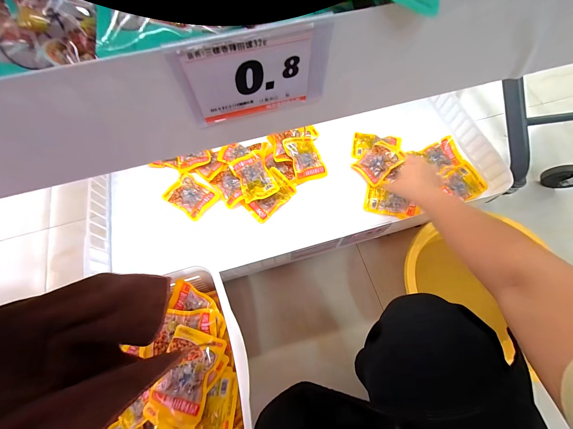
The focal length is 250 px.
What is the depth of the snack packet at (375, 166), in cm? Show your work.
Endpoints: (399, 148), (366, 181)
Physical size ≈ 11.3 cm
Apparent size = √((399 - 366)² + (181 - 148)²) = 47 px
Depth = focal length · physical size / apparent size = 250 · 11.3 / 47 = 60.1 cm
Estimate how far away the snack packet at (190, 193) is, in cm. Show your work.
Endpoints: (173, 183), (208, 208)
Physical size ≈ 10.2 cm
Apparent size = √((208 - 173)² + (208 - 183)²) = 43 px
Depth = focal length · physical size / apparent size = 250 · 10.2 / 43 = 59.3 cm
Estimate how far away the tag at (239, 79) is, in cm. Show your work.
Endpoints: (170, 66), (333, 28)
Physical size ≈ 11.5 cm
Apparent size = √((333 - 170)² + (66 - 28)²) = 167 px
Depth = focal length · physical size / apparent size = 250 · 11.5 / 167 = 17.2 cm
